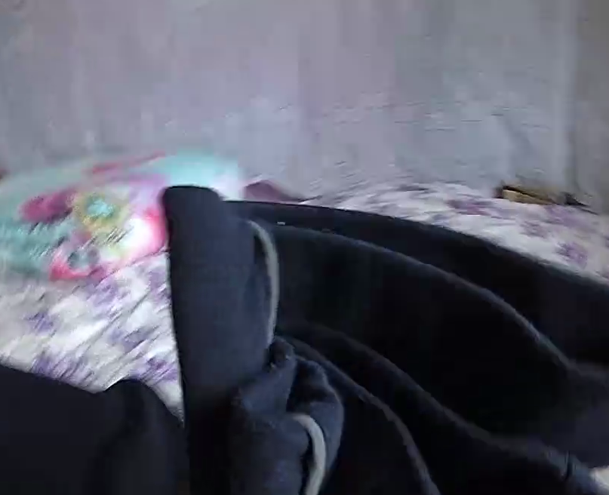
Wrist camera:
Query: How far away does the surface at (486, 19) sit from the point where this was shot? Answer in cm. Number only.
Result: 68.6
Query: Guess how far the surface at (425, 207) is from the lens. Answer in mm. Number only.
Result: 724
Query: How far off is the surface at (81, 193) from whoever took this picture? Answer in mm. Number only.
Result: 557
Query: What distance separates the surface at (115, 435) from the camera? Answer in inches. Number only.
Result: 9.5
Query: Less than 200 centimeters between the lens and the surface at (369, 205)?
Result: yes
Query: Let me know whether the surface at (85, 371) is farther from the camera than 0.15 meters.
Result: yes
